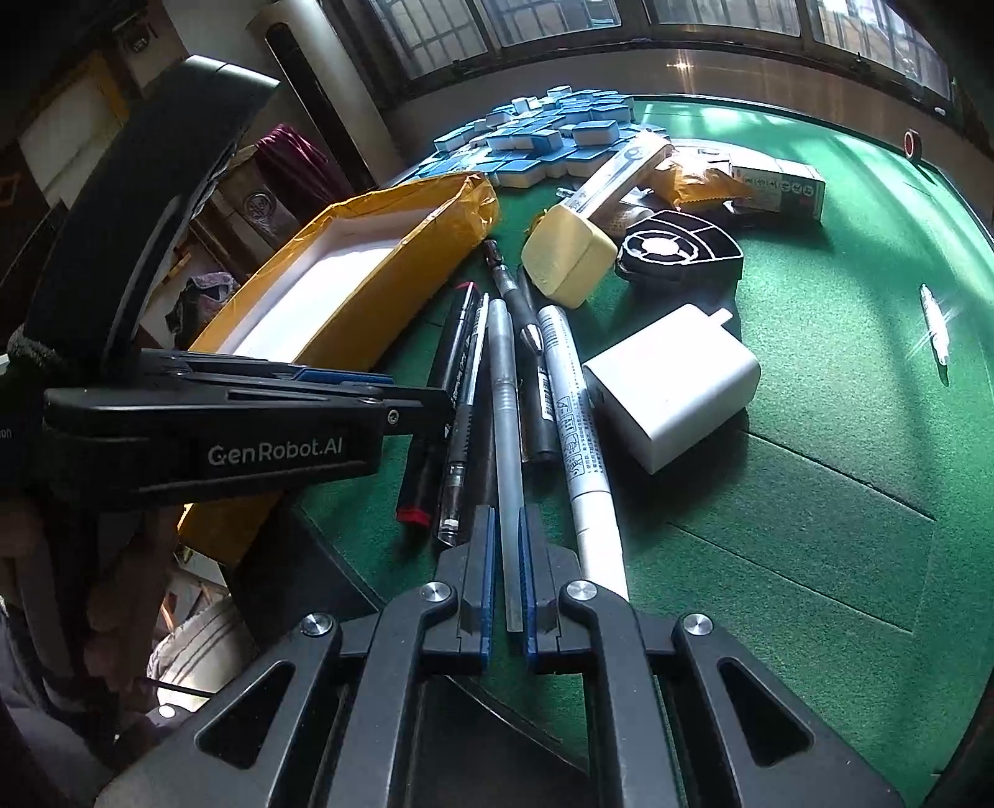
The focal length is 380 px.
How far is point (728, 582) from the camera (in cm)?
10.4
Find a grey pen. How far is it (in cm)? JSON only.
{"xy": [506, 379], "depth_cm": 16.1}
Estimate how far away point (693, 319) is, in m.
0.133
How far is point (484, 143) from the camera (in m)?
0.410
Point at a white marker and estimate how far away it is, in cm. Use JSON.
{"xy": [574, 421], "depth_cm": 14.2}
